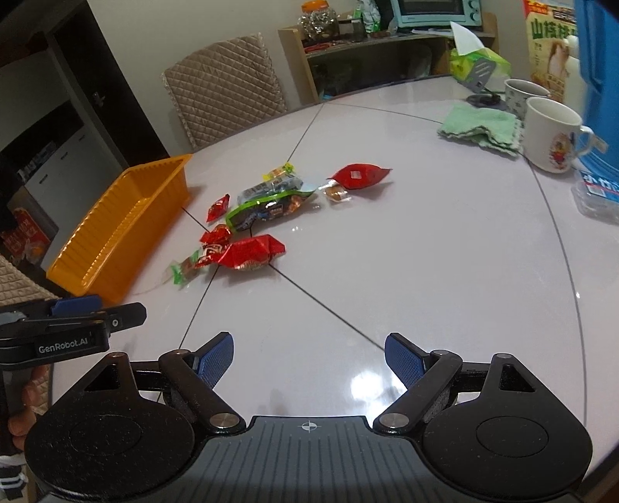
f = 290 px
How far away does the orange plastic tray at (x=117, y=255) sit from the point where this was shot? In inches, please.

12.5 in

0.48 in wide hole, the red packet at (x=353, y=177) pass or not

No

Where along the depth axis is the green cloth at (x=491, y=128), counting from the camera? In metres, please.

0.315 m

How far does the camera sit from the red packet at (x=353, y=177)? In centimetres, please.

32.5 cm

